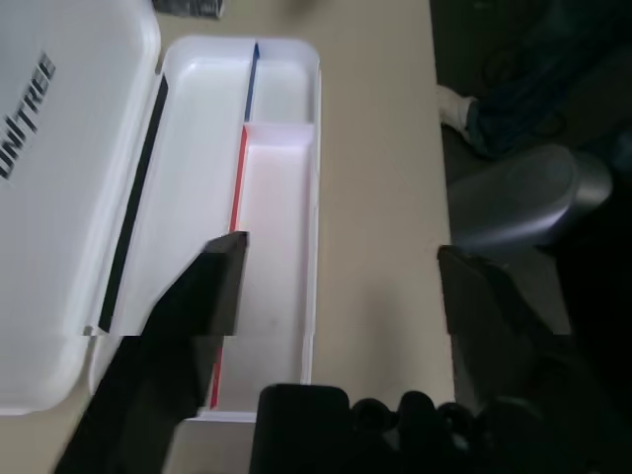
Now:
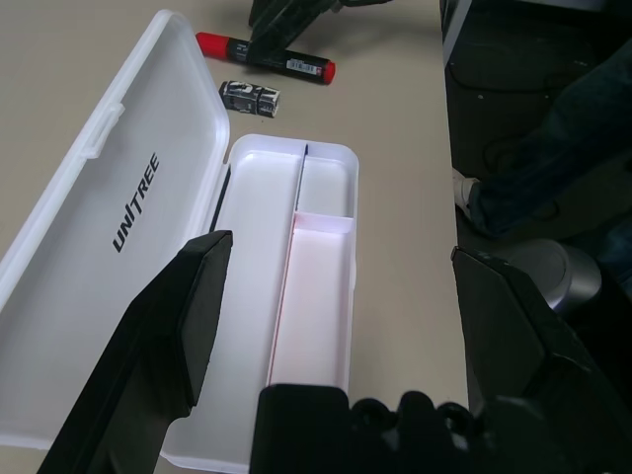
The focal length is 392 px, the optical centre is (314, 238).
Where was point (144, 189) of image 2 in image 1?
[36, 100]
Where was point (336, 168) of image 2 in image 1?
[294, 70]
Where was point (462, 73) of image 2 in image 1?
out of view
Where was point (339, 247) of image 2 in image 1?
[299, 161]
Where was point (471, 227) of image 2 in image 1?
[471, 151]
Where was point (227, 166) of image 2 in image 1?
[160, 77]
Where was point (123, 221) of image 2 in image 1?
[7, 140]
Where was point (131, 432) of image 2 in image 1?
on the gripper
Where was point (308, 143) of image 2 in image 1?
[258, 42]
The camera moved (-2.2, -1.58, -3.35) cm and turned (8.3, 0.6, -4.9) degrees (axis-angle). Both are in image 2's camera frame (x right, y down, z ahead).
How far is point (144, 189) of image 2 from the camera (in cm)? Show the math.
Match in image 1: (36, 100)
Lens distortion: small
With the camera's turn undone = (36, 100) rotated by (-8.3, -0.6, 4.9) degrees = (52, 138)
Disparity in x = 52 - 144 = -92 px
Pixels from centre = 52 - 314 = -262 px
Depth = (focal length * move right - pixels from centre * move ahead) / disparity = (392 * (-2.2) - (-262) * (-3.35)) / (-92) = (-862.4 - 877.7) / (-92) = -1740.1 / (-92) = 18.9 cm
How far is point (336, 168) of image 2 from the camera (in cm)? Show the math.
Match in image 1: (294, 70)
Lens distortion: small
With the camera's turn undone = (294, 70) rotated by (-8.3, -0.6, 4.9) degrees = (302, 132)
Disparity in y = 132 - 168 = -36 px
Pixels from centre = 132 - 238 = -106 px
Depth = (focal length * move down - pixels from centre * move ahead) / disparity = (392 * (-1.58) - (-106) * (-3.35)) / (-36) = (-619.36 - 355.1) / (-36) = -974.46 / (-36) = 27.1 cm
